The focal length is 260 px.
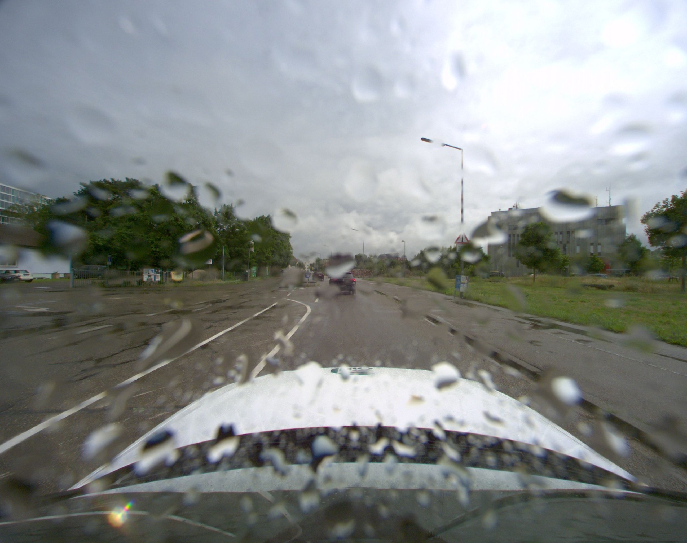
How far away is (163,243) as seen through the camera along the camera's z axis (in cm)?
2138

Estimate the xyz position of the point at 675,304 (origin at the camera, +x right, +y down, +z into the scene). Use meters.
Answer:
(14.57, 1.53, 11.44)

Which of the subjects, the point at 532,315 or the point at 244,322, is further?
the point at 532,315

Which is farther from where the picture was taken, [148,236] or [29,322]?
[148,236]

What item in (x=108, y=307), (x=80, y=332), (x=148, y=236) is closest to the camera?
(x=80, y=332)

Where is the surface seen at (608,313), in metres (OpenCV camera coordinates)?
(8.83, 1.45, 8.71)

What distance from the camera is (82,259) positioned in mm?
44697

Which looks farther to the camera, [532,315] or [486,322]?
[532,315]

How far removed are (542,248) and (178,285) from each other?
36183 mm

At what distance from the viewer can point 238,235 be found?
31628mm

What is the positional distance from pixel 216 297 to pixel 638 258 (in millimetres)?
56733

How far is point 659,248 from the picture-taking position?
17.3 meters

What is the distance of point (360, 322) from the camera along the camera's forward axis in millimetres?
7642

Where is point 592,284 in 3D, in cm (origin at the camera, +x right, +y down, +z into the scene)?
(2102, 127, 2214)

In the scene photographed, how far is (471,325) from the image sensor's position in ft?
22.4

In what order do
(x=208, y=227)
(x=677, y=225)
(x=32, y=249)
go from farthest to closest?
(x=32, y=249) > (x=208, y=227) > (x=677, y=225)

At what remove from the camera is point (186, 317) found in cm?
899

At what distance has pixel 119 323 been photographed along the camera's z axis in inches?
326

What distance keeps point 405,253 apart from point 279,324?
42086 mm

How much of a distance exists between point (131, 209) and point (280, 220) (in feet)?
115

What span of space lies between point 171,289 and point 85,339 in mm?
15878

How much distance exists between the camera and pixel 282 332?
22.5 feet

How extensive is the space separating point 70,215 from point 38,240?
12145 mm
